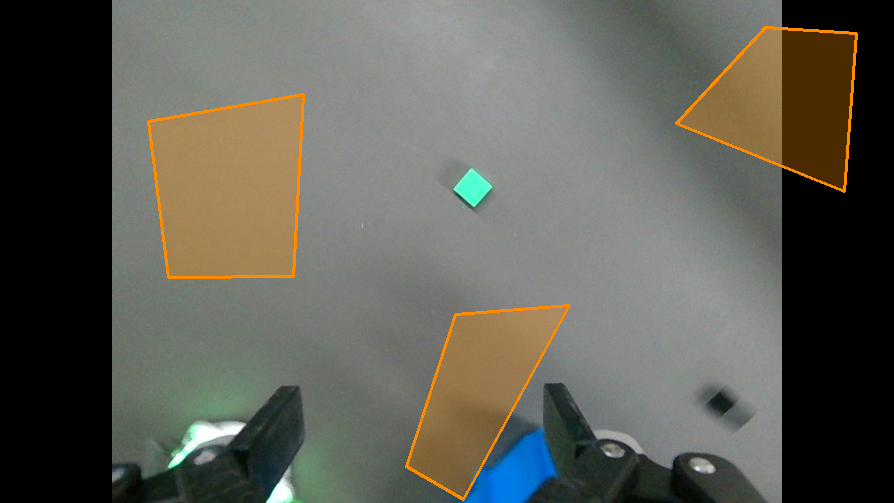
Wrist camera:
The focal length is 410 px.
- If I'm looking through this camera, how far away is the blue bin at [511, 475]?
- around 58.7 cm
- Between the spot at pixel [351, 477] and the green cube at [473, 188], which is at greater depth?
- the spot at pixel [351, 477]
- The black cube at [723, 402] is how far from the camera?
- around 60.1 cm
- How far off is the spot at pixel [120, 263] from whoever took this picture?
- around 61.3 cm
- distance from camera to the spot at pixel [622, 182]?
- around 54.0 cm
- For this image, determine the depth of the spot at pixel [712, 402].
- around 60.5 cm
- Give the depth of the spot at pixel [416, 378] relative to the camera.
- around 62.7 cm
